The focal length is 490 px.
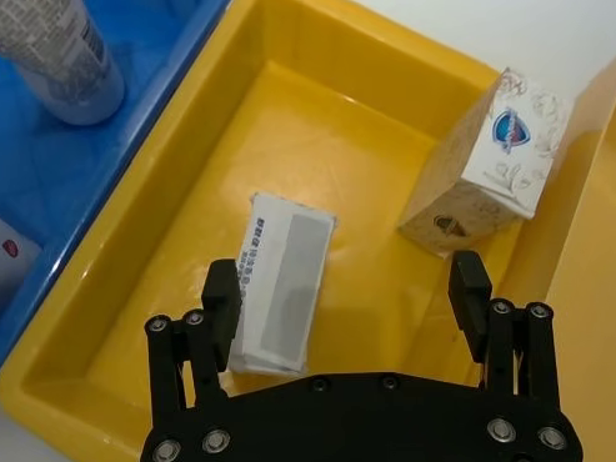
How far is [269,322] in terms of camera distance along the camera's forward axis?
0.178 metres

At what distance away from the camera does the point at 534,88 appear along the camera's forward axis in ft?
0.685

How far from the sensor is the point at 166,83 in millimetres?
234

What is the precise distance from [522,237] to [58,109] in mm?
250

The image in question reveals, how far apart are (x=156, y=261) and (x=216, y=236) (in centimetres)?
3.6

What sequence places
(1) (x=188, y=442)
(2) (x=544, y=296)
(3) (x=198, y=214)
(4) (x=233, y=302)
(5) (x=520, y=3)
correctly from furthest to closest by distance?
(5) (x=520, y=3) > (3) (x=198, y=214) > (2) (x=544, y=296) > (4) (x=233, y=302) > (1) (x=188, y=442)

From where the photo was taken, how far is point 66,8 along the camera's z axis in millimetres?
213

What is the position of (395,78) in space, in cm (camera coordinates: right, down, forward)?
(4.9, -8.5, 26.9)

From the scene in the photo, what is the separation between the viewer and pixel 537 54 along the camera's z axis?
1.089ft

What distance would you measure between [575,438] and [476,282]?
0.185ft

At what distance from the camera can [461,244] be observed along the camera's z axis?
0.260 m

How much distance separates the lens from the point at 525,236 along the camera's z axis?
226 mm

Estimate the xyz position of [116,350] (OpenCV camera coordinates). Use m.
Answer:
(-0.102, 0.064, 0.267)

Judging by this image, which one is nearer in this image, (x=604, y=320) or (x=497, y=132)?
(x=497, y=132)

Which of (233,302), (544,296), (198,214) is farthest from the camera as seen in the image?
(198,214)

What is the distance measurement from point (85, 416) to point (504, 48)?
13.01 inches

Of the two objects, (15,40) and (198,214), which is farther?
(198,214)

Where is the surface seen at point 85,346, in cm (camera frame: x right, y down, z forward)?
(-10.9, 5.7, 24.5)

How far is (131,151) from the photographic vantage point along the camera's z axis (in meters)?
0.226

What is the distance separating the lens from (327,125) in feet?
0.997

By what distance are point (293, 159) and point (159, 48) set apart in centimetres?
11.0

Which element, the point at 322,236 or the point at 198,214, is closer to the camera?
the point at 322,236

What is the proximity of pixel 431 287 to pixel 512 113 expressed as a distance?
4.66 inches
